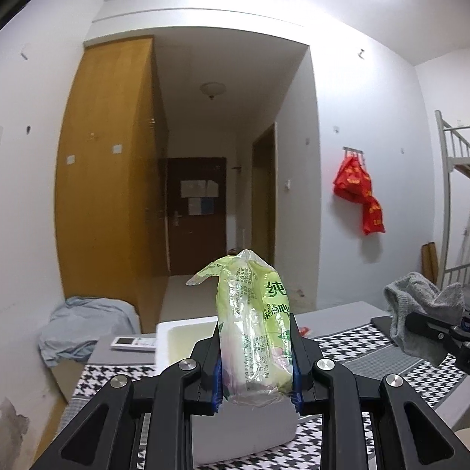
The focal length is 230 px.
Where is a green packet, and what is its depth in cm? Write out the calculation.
Pixel: (252, 303)
Opposite edges: (220, 339), (289, 315)
Size in the image = √((289 − 220)² + (339 − 315)²) = 73 px
Physical size ≈ 3.1 cm
Distance = focal length × physical size ÷ size in the image = 230 × 3.1 ÷ 73 = 9.8 cm
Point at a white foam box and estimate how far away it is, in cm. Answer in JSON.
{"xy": [240, 430], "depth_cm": 23.0}
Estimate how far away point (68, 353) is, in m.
0.812
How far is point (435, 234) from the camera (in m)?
2.014
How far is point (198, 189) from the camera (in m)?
3.757
